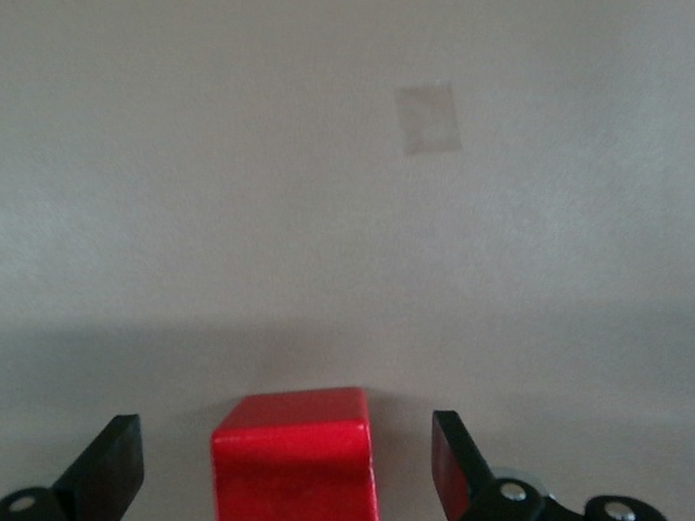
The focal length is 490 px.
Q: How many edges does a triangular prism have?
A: A triangular prism has nine edges.
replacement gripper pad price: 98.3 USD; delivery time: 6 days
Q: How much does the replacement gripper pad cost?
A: The replacement gripper pad costs 98.3 USD.
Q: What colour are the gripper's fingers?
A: The gripper's fingers are mostly black.
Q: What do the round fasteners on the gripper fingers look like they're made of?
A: Shiny metal
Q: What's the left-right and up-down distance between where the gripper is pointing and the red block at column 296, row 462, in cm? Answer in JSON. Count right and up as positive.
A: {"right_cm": 0.3, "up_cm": -0.5}
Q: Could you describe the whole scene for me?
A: A glossy red block sits between two dark gripper fingers at the bottom of the view. Behind it is a plain, pale greyish surface with soft shadows and a faint, slightly darker four-sided patch toward the upper right.
